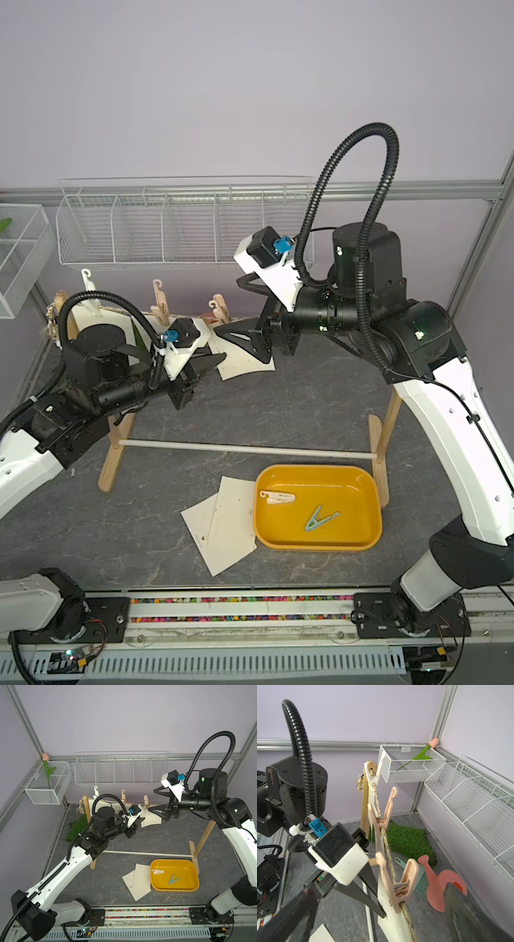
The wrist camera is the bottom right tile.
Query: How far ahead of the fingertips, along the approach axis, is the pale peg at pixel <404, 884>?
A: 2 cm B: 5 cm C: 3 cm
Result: C
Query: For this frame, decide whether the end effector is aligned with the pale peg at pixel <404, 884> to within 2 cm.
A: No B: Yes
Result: A
